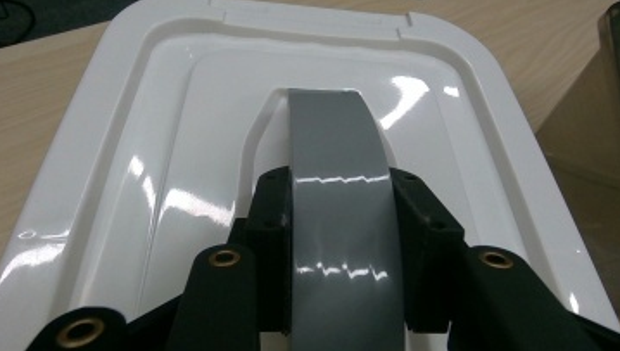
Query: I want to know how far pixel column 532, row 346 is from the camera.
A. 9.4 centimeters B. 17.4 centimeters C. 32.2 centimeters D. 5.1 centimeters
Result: D. 5.1 centimeters
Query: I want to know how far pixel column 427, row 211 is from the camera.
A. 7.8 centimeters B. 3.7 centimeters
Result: A. 7.8 centimeters
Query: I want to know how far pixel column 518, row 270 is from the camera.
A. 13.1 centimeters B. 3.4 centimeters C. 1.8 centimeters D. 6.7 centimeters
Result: D. 6.7 centimeters
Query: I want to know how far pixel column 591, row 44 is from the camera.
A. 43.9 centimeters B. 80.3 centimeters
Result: A. 43.9 centimeters
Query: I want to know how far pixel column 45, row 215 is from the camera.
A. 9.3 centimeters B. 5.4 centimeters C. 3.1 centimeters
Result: A. 9.3 centimeters
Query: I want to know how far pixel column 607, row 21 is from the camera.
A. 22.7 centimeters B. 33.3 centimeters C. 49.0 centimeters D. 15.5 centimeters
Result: A. 22.7 centimeters
